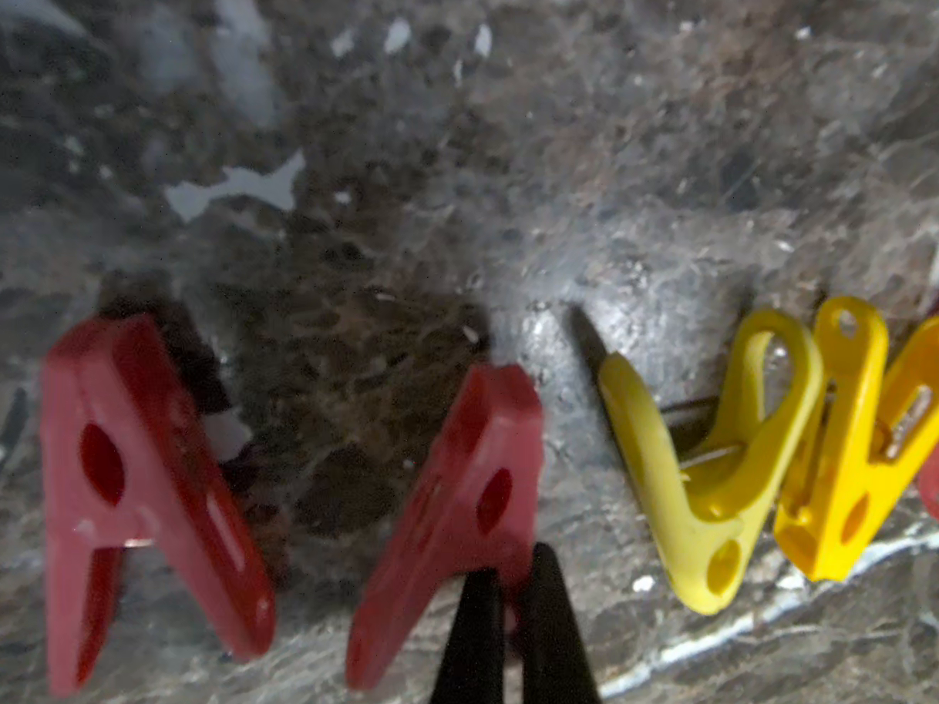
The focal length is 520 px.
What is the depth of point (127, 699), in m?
0.093
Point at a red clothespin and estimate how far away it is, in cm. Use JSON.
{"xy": [455, 504], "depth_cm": 7.3}
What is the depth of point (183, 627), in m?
0.091
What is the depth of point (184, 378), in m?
0.078
